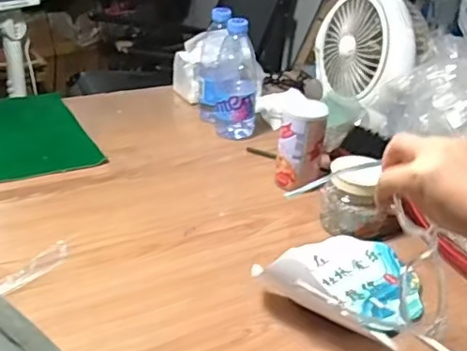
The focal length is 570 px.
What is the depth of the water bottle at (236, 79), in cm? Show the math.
Endpoints: (236, 17), (236, 140)
Real span ≈ 20.2 cm
Span in pixels = 140 - 17 = 123 px
Depth = focal length * real span / span in pixels = 570 * 20.2 / 123 = 93.6 cm
